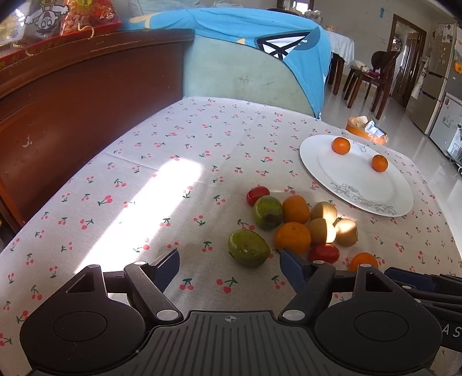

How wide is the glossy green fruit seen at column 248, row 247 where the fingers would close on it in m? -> Somewhere near 0.04 meters.
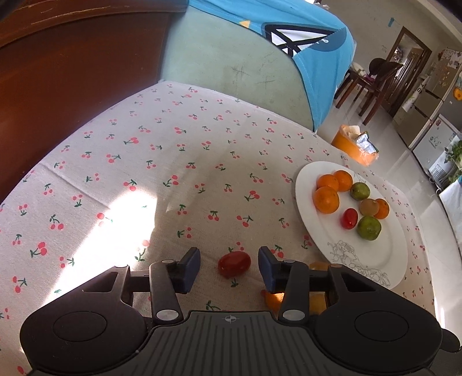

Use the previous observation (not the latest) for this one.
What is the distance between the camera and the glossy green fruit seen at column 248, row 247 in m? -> About 0.17 meters from the camera.
